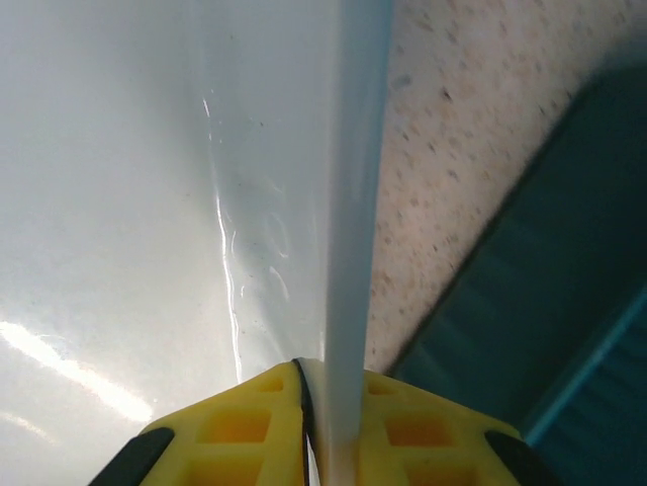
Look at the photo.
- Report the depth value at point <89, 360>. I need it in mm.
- roughly 117 millimetres
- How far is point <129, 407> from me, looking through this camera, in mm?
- roughly 130 millimetres
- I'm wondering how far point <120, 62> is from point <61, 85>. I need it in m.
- roughly 0.014 metres
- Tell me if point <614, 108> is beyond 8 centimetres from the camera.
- yes
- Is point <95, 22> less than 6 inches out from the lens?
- yes
